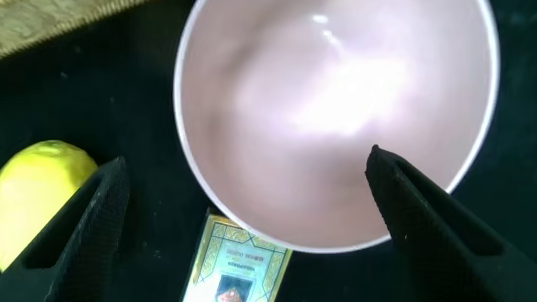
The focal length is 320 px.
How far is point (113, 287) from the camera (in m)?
0.221
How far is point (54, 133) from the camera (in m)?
0.200
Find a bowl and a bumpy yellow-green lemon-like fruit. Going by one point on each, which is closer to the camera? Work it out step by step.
Bowl: pixel (320, 75), depth: about 20.0 cm
Bumpy yellow-green lemon-like fruit: pixel (49, 169), depth: about 16.0 cm
Comparison: 16.0 < 20.0
Closer: bumpy yellow-green lemon-like fruit
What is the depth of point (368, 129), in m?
0.199
